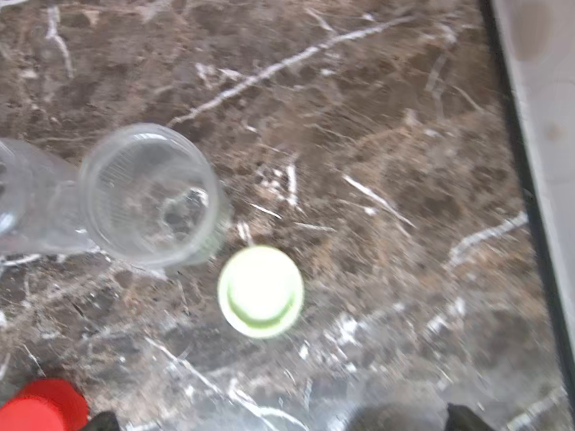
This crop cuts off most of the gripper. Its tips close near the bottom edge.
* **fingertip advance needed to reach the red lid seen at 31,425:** 0.12 m
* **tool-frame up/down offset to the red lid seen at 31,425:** down 0.17 m
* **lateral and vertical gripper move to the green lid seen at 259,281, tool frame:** left 0.02 m, then down 0.09 m
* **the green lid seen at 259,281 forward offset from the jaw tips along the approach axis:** 0.20 m
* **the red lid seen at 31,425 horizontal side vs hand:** left
